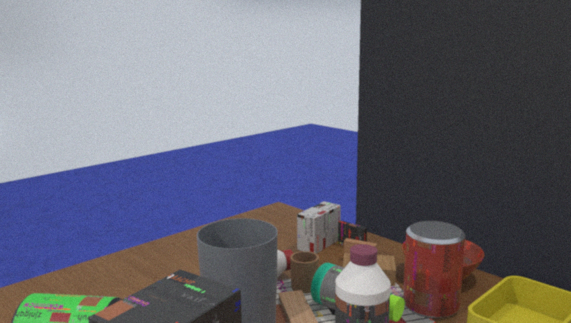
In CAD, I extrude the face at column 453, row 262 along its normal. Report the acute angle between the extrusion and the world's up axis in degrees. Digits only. 90
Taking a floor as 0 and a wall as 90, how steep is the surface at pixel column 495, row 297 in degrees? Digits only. 90
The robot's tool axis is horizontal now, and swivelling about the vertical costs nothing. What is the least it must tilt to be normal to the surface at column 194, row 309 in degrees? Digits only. 90
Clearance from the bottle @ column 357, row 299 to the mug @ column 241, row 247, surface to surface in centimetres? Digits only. 7.9
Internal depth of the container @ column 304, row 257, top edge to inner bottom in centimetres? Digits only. 4.2
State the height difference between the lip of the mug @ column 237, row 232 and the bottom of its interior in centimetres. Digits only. 12.5
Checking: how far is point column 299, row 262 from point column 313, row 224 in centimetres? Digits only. 13.3
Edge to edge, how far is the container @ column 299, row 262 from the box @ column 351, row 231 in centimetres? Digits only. 13.8
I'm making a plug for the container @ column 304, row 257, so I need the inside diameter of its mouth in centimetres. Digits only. 3.5
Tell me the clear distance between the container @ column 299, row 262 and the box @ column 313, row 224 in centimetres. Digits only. 9.4
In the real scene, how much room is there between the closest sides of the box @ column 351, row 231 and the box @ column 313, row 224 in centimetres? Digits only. 0.7
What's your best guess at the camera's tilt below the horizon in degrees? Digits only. 15
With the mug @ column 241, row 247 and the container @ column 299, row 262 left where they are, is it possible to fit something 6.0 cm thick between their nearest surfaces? no
